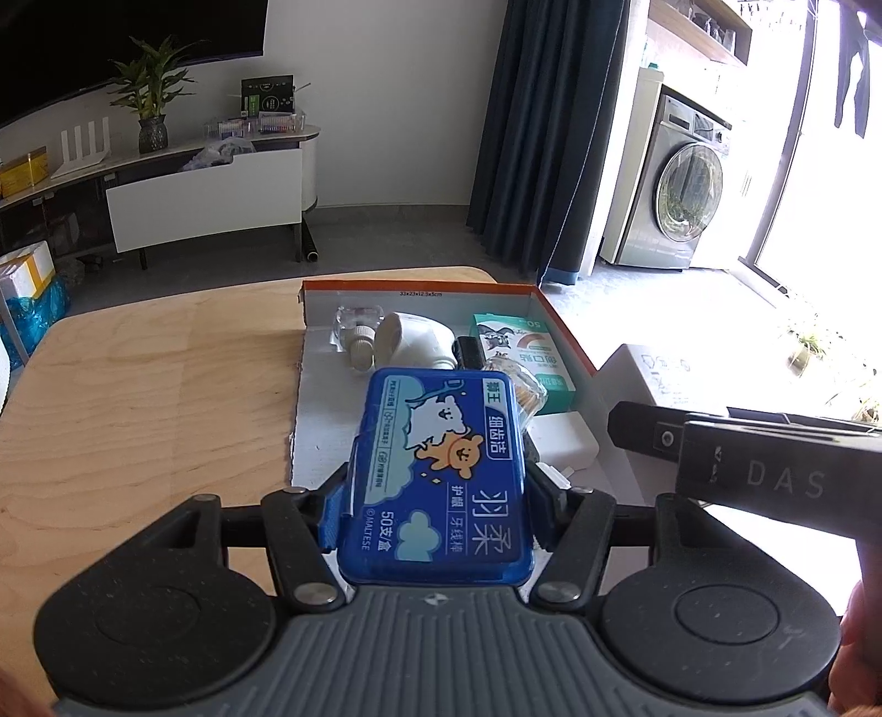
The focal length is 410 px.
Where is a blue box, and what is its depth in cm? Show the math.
Location: (441, 473)
Opposite edges: (347, 474), (524, 476)
Size in the image = sqrt((524 - 347)^2 + (476 - 474)^2) = 177 px
Real size ≈ 5.5 cm
Distance = focal length * real size / size in the image = 410 * 5.5 / 177 = 12.7 cm
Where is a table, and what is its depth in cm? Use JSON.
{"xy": [139, 396], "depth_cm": 26.8}
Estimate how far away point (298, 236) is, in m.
1.225
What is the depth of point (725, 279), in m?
1.935
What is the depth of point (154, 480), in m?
0.217
